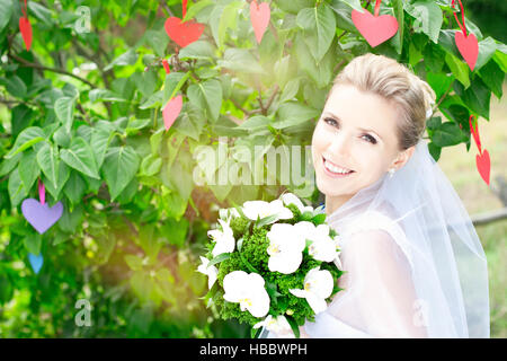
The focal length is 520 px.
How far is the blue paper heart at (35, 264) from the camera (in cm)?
196.2
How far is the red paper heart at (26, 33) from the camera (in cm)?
169.2
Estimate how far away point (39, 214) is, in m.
1.64
